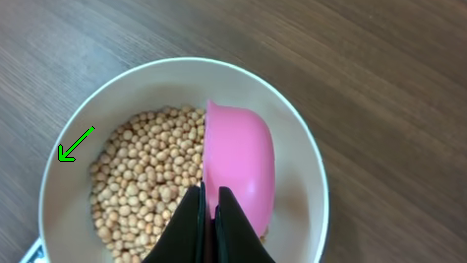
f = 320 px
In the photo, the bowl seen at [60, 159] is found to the left of the gripper.
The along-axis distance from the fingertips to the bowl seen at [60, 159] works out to 9.0 centimetres.
